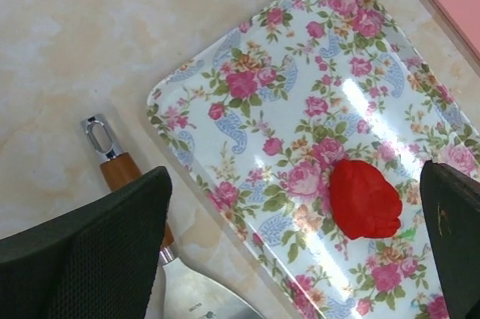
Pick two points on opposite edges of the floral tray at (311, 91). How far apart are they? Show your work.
Actual size ~ 21.5 cm
Opposite edges: (246, 246), (448, 92)
Apparent size = sqrt((448 - 246)**2 + (246 - 92)**2) = 254 px
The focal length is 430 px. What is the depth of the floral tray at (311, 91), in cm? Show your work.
Distance = focal length * actual size / apparent size = 430 * 21.5 / 254 = 36.4 cm
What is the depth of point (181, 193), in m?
0.347
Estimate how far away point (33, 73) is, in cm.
33.6
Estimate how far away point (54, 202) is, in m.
0.330
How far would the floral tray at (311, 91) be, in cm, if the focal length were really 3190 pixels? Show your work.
Distance = focal length * actual size / apparent size = 3190 * 21.5 / 254 = 270.0 cm
